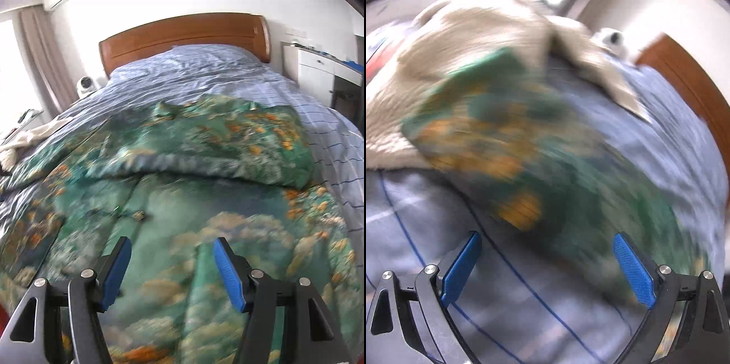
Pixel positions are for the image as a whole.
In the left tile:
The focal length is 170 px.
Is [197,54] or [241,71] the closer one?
[241,71]

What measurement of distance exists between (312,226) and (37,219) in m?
0.380

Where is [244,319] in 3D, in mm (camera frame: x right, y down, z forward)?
(48, 98, 88)

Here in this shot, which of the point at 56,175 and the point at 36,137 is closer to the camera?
the point at 56,175

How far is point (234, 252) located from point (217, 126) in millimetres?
213

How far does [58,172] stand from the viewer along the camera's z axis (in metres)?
0.289

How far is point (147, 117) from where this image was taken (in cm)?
40.4

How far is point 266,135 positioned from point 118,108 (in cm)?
53.3

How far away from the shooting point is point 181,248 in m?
0.146

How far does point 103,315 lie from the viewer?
0.104 meters

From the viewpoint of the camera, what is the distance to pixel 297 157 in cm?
20.3

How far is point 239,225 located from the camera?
15.1cm

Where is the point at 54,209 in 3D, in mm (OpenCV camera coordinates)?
(-203, 41, 215)

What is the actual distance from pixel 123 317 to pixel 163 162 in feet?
0.618

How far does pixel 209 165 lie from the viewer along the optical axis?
0.212m

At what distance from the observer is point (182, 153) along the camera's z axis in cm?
23.0

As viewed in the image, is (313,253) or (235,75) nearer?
(313,253)

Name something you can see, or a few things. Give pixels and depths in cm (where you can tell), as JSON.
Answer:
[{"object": "large green garment", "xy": [203, 201], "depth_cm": 18.1}, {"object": "cream cloth", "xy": [32, 134], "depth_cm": 53.5}, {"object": "blue checked bedcover", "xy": [357, 174]}, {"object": "wooden headboard", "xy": [183, 36]}, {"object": "white cabinet", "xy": [320, 67]}]
